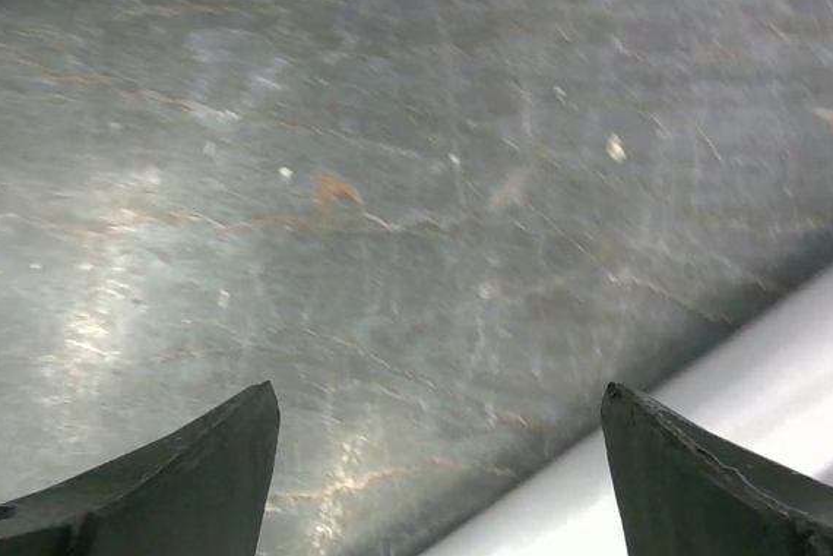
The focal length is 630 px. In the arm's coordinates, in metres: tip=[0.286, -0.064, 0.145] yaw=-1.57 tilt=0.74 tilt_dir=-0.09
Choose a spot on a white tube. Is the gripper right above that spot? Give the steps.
White tube: at (782, 413)
Spot straight below the gripper: (419, 316)
Offset right in the image ≈ 0.140 m
Offset up in the image ≈ -0.033 m
Image right, in the arm's axes = (cos(yaw), sin(yaw)) = (cos(-1.57), sin(-1.57)) = (0.001, -1.000)
Image up, in the arm's axes = (-sin(yaw), cos(yaw)) = (1.000, 0.001)
Move = offset right × image right + offset up × image up = 0.140 × (0.001, -1.000) + (-0.033) × (1.000, 0.001) = (-0.033, -0.140) m
New position = tip + move = (0.286, -0.064) + (-0.033, -0.140) = (0.253, -0.204) m
Distance to move = √((-0.033)² + (-0.140)²) = 0.144 m
Lined up (within 0.02 m)? 0.144 ≥ 0.02, so no
